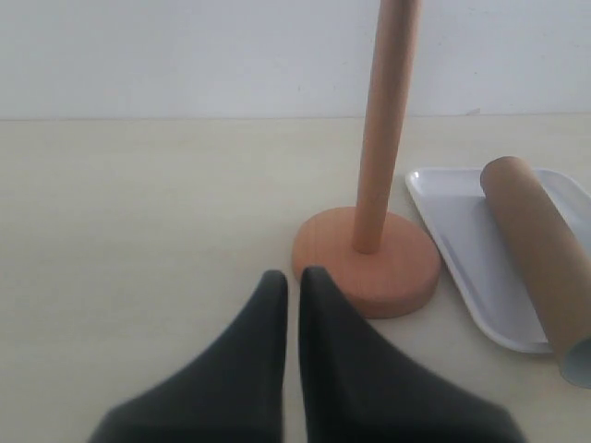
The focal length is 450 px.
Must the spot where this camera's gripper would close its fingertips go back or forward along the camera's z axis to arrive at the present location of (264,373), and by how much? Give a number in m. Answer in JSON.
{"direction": "back", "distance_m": 0.052}

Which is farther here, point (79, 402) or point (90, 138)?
point (90, 138)

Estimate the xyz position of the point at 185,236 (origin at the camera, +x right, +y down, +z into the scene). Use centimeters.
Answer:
(-10.4, 3.4, 43.4)

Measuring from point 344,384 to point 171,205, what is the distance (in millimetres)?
435

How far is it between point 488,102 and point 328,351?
707mm

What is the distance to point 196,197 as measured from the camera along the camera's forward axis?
49.1 centimetres

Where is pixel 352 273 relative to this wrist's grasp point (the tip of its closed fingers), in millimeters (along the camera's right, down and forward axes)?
(45, 27, 246)

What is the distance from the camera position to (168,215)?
46.3 centimetres

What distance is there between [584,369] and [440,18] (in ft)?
1.557

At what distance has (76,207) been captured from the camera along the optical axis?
1.545 feet

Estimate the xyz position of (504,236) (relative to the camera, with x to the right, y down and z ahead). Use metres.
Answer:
(0.191, 0.032, 0.414)

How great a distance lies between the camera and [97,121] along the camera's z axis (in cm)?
65.0

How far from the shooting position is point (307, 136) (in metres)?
0.632

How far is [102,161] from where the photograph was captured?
552mm

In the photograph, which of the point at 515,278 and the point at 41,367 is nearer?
the point at 41,367

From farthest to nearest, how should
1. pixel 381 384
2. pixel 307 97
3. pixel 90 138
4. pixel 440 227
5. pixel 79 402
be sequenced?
pixel 307 97, pixel 90 138, pixel 440 227, pixel 79 402, pixel 381 384

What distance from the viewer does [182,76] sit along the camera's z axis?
62.8 centimetres

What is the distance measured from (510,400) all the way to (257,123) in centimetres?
47.8

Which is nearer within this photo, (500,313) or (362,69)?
(500,313)

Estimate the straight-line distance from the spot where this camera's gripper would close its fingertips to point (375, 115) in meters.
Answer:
0.219

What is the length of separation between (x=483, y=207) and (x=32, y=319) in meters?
0.431

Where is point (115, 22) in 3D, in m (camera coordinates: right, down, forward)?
(-0.225, -0.226, 0.580)

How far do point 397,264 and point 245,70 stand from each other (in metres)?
0.378

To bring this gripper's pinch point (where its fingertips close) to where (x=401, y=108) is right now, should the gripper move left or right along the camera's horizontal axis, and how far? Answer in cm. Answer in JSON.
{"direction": "right", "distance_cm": 7.1}

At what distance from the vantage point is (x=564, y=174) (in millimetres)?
533

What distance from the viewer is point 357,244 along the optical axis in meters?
0.385

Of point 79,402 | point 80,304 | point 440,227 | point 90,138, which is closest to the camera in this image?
point 79,402
